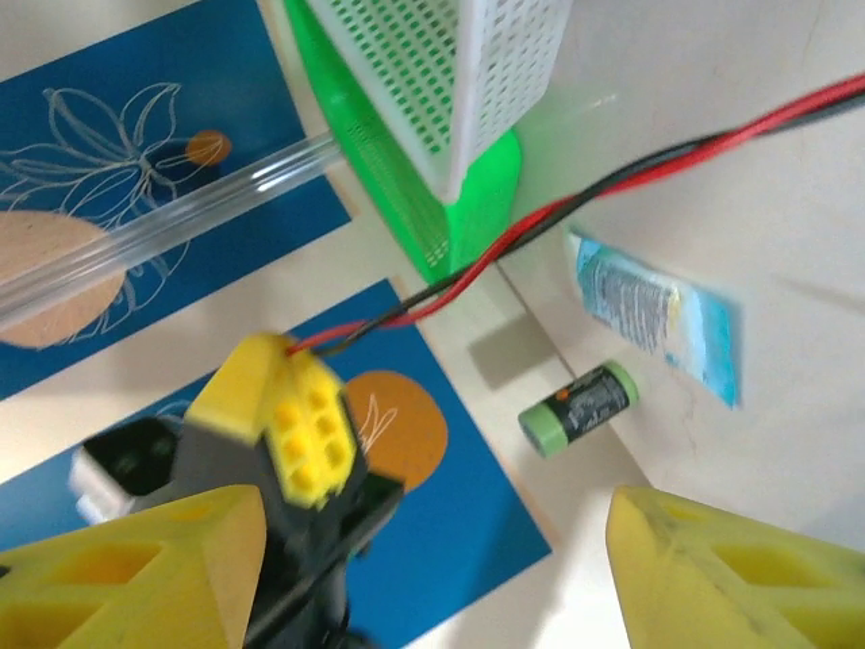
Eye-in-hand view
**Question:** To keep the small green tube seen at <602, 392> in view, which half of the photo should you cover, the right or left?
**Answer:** Left

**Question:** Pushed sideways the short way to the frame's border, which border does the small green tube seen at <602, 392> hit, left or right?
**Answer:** Right

